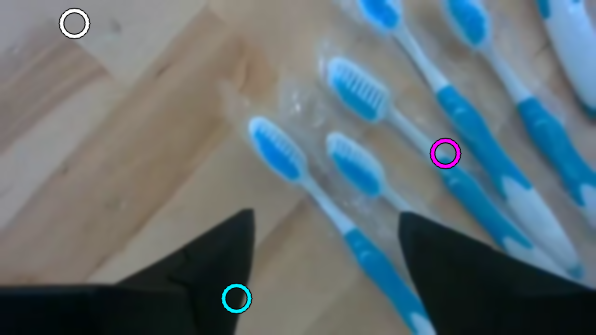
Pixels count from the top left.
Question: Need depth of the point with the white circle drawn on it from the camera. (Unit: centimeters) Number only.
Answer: 15.3

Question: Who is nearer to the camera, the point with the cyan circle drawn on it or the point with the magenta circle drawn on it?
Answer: point with the cyan circle drawn on it

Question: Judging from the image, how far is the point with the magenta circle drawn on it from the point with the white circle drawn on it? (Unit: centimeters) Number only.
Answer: 21.4

